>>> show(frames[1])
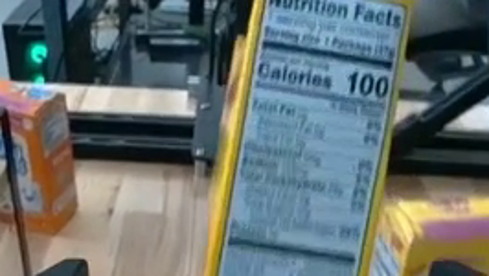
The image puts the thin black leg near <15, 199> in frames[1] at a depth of 348mm.
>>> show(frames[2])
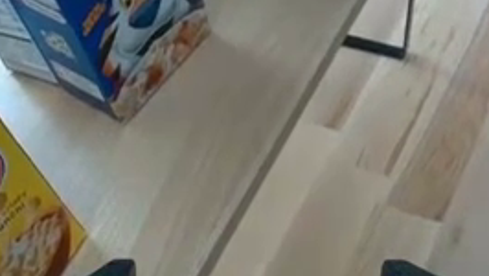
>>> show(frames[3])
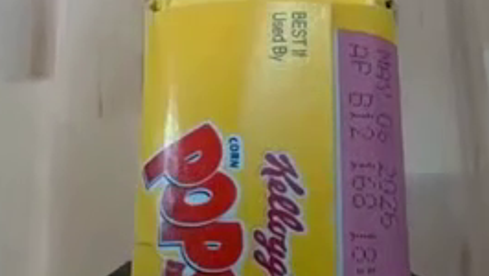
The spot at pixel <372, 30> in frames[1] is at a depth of 153mm.
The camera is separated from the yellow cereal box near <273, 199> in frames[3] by 82mm.
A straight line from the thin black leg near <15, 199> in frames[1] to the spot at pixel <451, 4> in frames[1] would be 1972mm long.
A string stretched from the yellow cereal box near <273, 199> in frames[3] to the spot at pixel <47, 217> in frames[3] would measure 183mm.
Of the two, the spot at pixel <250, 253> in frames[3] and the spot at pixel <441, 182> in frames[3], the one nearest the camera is the spot at pixel <250, 253> in frames[3].
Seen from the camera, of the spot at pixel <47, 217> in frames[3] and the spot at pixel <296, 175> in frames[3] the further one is the spot at pixel <47, 217> in frames[3].
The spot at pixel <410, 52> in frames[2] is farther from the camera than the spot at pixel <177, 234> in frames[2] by 236mm.
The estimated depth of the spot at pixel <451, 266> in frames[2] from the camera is 377mm.
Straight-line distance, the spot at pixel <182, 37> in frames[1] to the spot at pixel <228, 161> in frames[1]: 2750mm.
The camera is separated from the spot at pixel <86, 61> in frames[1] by 2116mm.
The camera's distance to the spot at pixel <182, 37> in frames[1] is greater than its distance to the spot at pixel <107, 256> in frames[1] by 2353mm.
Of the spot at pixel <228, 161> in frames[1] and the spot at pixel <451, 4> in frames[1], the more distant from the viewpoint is the spot at pixel <451, 4> in frames[1].
